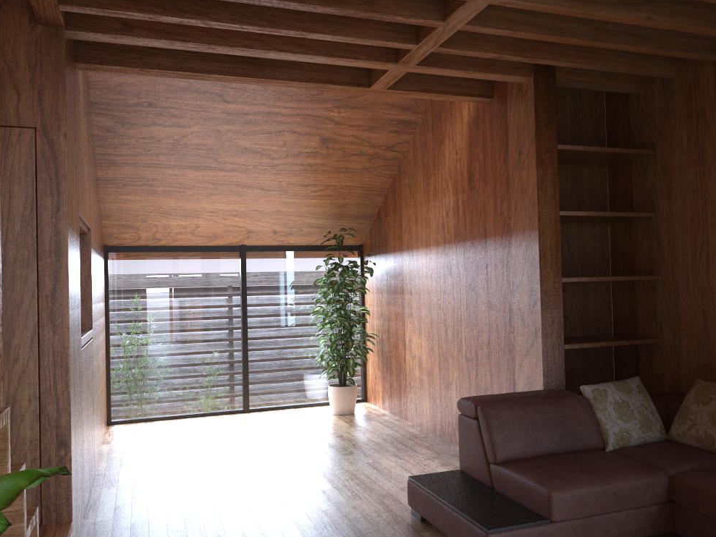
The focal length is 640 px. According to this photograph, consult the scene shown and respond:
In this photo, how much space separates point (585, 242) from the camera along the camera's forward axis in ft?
13.6

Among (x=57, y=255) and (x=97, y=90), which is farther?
(x=97, y=90)

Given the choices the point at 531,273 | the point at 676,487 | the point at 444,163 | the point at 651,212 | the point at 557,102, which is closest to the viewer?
the point at 676,487

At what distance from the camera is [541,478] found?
2689 millimetres

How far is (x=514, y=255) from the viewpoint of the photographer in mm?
3793

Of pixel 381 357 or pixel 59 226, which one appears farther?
pixel 381 357

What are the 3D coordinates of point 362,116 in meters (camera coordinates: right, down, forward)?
(0.03, -1.15, 4.89)

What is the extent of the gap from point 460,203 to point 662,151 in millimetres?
1299

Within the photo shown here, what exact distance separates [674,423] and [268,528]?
209cm

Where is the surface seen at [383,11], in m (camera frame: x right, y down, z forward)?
(0.11, -1.09, 2.73)

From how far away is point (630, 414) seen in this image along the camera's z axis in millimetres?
3198

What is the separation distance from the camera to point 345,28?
117 inches

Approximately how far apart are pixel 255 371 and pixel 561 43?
399 cm

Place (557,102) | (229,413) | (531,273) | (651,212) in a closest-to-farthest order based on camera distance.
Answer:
1. (531,273)
2. (651,212)
3. (557,102)
4. (229,413)

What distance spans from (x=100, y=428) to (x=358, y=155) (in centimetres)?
285

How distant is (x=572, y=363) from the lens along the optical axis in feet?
13.4

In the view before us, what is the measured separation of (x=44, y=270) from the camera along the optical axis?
2.75 metres

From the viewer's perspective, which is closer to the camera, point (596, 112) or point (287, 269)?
point (596, 112)

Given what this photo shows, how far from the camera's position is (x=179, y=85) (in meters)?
4.33

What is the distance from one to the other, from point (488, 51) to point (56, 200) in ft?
7.03

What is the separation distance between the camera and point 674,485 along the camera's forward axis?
107 inches

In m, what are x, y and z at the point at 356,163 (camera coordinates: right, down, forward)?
(-0.01, -0.87, 5.33)

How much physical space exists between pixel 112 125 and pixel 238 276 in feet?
6.36
